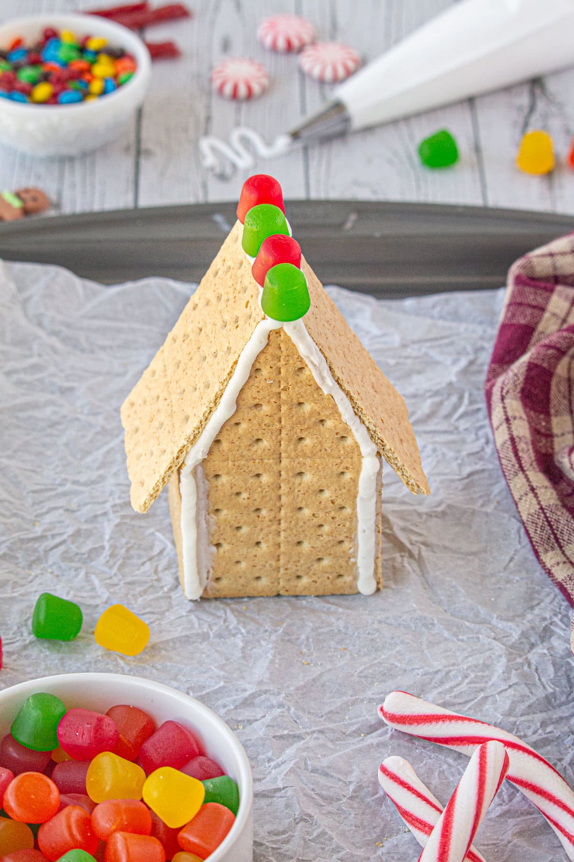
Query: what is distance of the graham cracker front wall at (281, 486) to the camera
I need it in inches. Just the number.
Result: 18.5
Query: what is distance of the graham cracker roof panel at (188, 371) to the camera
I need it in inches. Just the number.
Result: 18.1
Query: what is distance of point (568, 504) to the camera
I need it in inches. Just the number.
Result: 20.2
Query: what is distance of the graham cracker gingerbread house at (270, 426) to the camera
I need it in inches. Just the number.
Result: 17.9
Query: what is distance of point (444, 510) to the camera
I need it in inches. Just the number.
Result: 20.9
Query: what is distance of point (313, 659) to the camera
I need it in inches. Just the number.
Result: 18.9
